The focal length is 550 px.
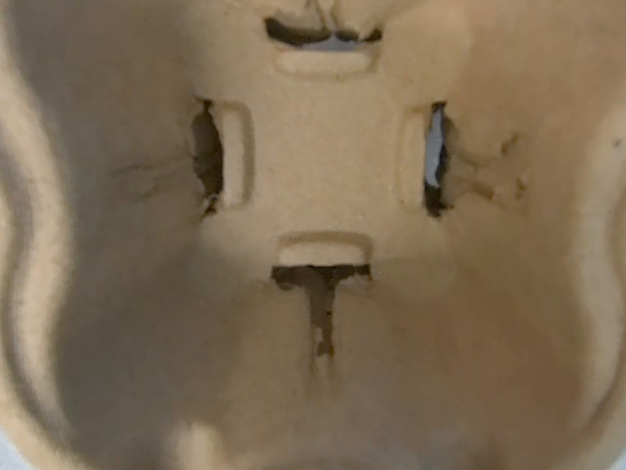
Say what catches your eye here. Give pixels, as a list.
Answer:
- top carrier (319, 145)

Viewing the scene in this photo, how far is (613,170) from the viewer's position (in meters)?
0.07

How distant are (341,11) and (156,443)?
0.08 meters

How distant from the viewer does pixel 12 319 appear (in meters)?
0.08

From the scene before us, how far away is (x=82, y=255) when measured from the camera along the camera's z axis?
0.271 ft

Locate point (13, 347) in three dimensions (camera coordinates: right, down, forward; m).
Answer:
(-0.043, 0.015, 0.080)

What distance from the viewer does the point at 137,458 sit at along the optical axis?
0.300ft

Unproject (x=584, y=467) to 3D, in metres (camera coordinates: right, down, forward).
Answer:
(0.042, 0.033, 0.084)

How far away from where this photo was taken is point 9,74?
0.232ft

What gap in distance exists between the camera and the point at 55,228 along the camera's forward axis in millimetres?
77

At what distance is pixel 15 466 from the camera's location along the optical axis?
7.87 inches

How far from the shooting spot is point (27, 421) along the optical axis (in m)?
0.08
